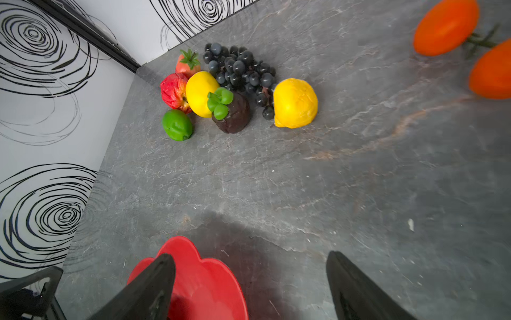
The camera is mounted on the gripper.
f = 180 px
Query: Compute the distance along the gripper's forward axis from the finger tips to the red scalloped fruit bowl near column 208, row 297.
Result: About 72 millimetres
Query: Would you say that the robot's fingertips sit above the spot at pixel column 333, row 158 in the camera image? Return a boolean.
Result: False
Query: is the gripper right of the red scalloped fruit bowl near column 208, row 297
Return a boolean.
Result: True
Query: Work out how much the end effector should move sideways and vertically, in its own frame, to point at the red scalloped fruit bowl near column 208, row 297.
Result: 52 millimetres to the left, 169 millimetres down
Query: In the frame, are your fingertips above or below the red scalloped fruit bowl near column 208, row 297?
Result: Above
